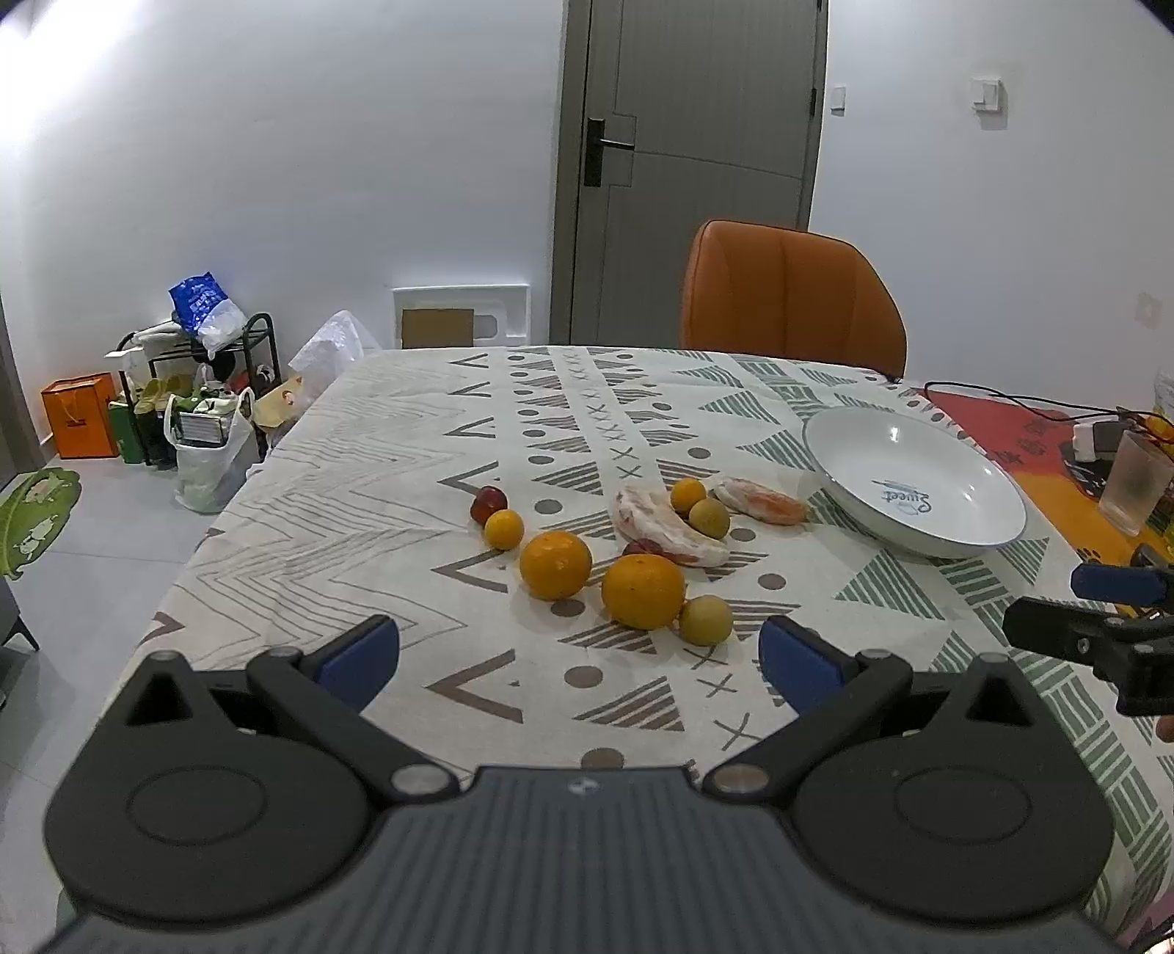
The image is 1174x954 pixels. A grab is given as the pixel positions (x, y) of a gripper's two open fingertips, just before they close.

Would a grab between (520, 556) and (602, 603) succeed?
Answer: No

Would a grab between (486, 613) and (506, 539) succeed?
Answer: No

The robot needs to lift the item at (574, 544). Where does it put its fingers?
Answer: [[484, 599], [619, 557]]

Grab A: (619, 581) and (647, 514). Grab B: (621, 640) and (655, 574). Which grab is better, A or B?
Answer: B

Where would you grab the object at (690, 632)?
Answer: [[583, 605], [743, 614]]

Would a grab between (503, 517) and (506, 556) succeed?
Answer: No

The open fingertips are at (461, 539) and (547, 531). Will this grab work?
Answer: Yes

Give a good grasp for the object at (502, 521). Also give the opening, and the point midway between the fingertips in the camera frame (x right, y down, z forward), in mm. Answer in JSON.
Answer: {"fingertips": [[464, 538], [544, 532]], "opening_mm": 48, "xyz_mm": [-47, 27, 325]}

